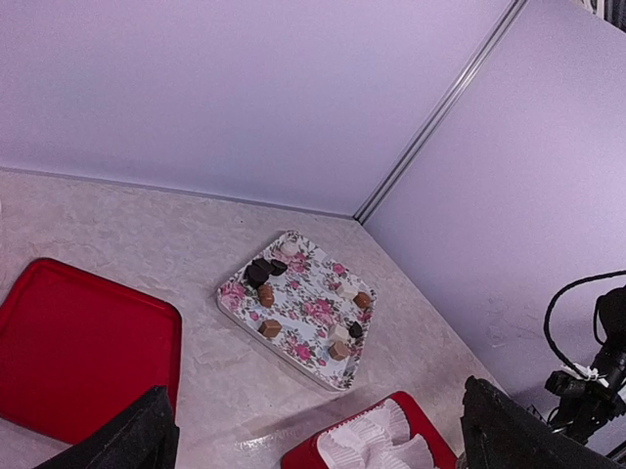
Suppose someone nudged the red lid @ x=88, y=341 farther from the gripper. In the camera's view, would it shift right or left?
Left.
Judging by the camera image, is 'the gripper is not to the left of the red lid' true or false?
True.
